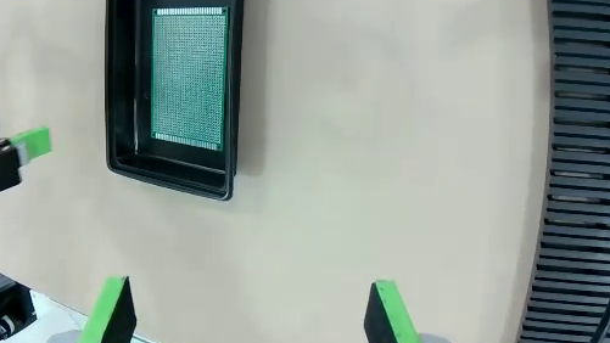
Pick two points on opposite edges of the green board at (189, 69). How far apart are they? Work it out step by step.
Physical size ≈ 12.0 cm
Edge pixels: (188, 144), (190, 7)
Size in pixels = √((190 − 188)² + (144 − 7)²) = 137 px
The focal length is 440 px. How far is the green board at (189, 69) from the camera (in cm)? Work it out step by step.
Distance from the camera = focal length × physical size ÷ size in pixels = 440 × 12.0 ÷ 137 = 38.5 cm
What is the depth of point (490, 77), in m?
0.247
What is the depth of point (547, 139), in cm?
23.4
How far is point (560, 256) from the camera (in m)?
0.225
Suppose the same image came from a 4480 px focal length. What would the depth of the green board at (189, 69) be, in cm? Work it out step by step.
Distance from the camera = focal length × physical size ÷ size in pixels = 4480 × 12.0 ÷ 137 = 392.4 cm
